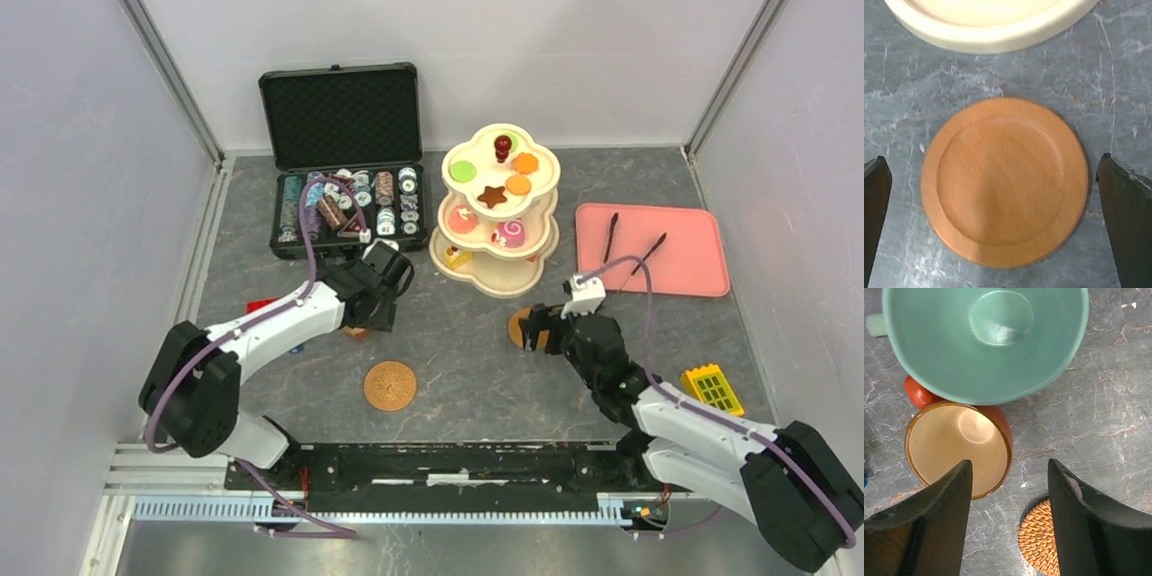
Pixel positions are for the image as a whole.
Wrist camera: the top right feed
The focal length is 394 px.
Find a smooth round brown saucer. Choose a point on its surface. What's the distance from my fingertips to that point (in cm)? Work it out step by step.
Where the fingertips would meet: at (993, 166), depth ≈ 15.0 cm
Smooth round brown saucer: at (1005, 180), depth ≈ 20.8 cm
Ahead = object depth - fingertip depth = 20.8 - 15.0 = 5.8 cm
Right of the fingertips ≈ 0.6 cm
Down from the fingertips ≈ 1.4 cm
Distance = sqrt(ahead^2 + right^2 + down^2) = sqrt(5.8^2 + 0.6^2 + 1.4^2) = 6.0 cm
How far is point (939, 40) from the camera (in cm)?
23.7
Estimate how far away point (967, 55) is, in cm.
24.1
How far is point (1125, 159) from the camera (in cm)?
20.6
